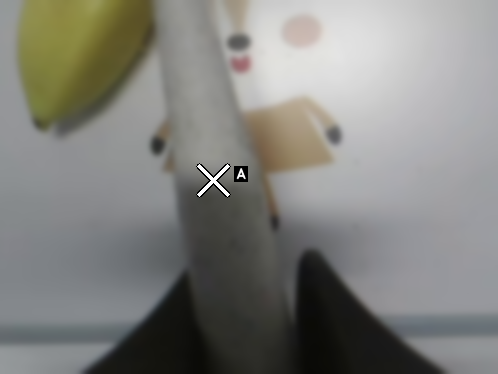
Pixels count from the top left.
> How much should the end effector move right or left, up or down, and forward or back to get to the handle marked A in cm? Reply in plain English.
The move is 0.9 centimetres to the left, 4.2 centimetres up and 2.1 centimetres back.
